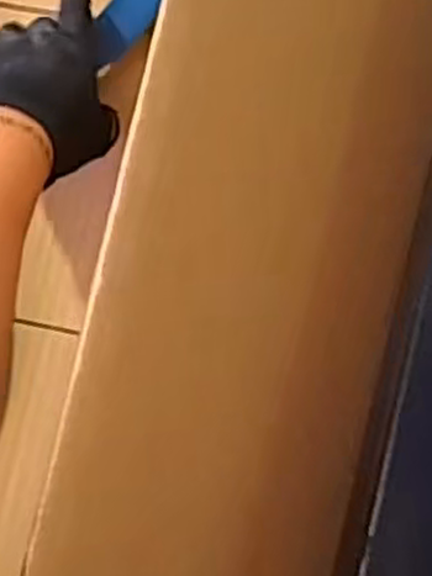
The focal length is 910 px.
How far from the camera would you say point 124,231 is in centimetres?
33.6

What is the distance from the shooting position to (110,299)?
325mm

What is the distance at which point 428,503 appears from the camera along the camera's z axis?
12.17 inches

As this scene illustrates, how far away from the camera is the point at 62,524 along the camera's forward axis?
1.001 ft

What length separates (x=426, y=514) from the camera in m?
0.308

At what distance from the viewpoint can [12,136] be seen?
1.316 feet

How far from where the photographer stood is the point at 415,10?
486 millimetres

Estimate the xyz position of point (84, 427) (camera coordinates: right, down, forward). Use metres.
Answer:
(-0.045, 0.046, 0.314)

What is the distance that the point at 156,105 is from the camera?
353 mm

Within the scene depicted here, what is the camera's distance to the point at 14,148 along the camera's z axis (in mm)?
396
